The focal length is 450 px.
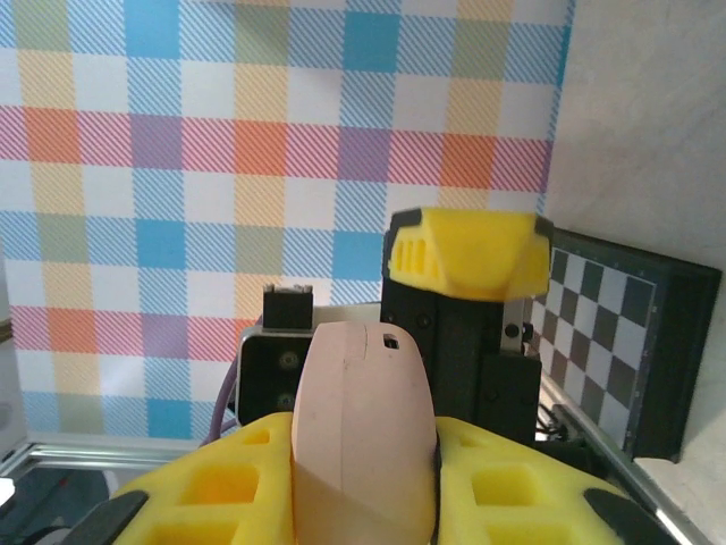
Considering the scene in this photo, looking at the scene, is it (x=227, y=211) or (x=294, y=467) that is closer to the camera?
(x=294, y=467)

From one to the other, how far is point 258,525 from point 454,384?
145mm

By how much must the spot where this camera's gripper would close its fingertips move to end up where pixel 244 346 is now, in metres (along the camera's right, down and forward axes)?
(-0.049, -0.005, 0.093)

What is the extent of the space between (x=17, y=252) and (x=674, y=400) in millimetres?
988

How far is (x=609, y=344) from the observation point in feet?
1.447

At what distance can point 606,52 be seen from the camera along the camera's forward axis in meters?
0.550

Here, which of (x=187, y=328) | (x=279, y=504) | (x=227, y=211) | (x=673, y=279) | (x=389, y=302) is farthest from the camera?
(x=187, y=328)

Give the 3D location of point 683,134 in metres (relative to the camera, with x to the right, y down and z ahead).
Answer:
(0.305, -0.131, 0.414)

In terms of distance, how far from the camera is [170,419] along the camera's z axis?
87.3 centimetres

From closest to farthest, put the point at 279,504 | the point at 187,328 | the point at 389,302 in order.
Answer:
the point at 279,504, the point at 389,302, the point at 187,328

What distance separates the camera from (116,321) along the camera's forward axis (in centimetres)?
82.3

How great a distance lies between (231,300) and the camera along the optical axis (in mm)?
811

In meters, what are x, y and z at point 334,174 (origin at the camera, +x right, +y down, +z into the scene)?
(-0.040, -0.169, 0.757)

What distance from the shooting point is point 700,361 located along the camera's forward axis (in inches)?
14.83

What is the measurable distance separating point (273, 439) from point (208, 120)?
2.475 feet

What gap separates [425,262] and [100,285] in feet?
2.724

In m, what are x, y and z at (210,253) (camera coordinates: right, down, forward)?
(-0.261, -0.036, 0.791)

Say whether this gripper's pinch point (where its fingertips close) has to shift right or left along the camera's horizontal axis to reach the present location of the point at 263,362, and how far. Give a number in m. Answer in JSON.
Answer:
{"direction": "left", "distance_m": 0.041}

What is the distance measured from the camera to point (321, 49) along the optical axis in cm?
71.1

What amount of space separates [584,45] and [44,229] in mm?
915

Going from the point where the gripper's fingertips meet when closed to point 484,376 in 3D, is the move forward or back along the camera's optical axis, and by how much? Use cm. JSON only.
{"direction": "forward", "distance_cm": 9.6}

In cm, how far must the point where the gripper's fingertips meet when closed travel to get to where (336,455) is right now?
2.2

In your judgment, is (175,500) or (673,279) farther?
(673,279)

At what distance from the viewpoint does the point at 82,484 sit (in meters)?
2.982

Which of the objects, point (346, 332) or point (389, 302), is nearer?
point (346, 332)

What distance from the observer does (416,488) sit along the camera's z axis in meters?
0.070

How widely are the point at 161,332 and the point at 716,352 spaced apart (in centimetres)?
80.8
